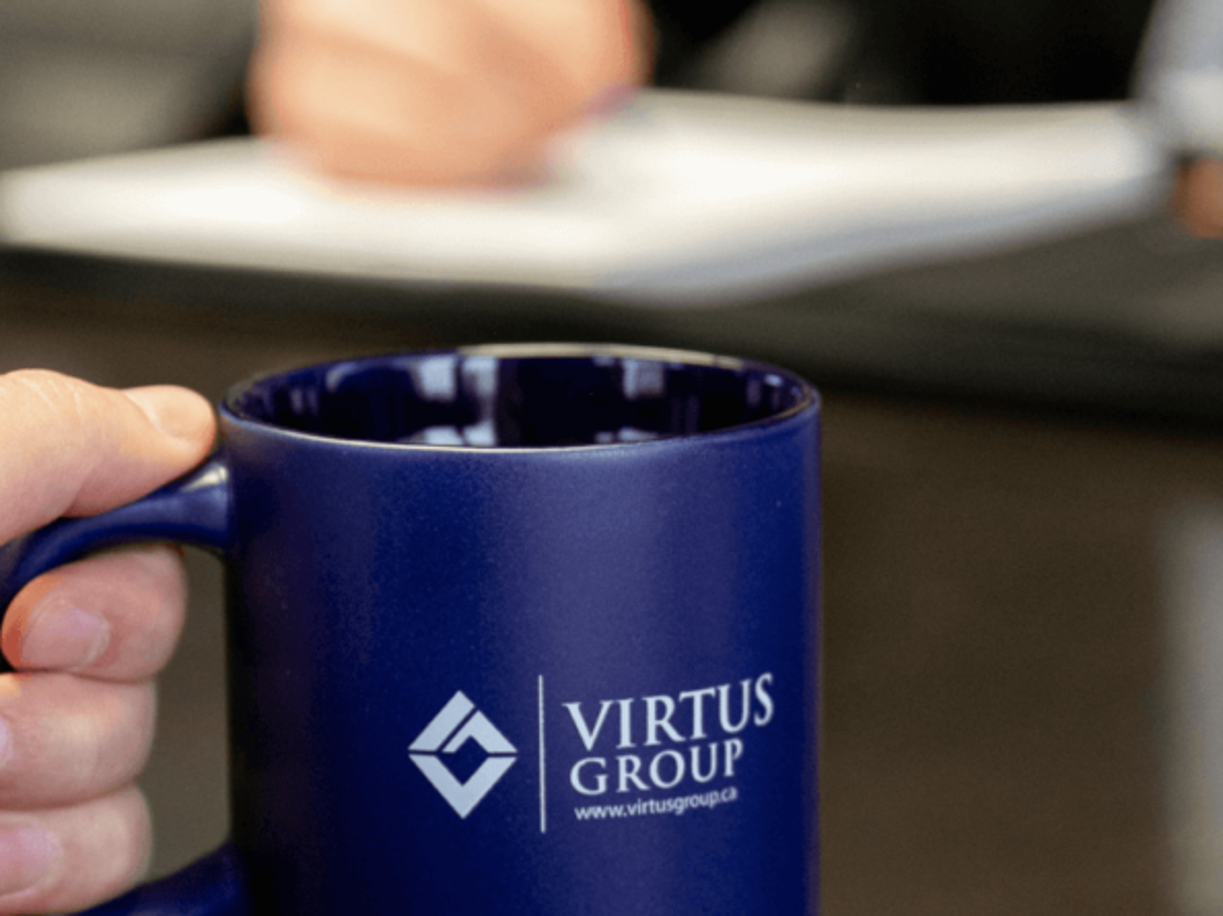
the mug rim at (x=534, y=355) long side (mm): 88
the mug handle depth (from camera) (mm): 489
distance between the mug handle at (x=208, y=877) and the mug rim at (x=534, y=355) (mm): 92
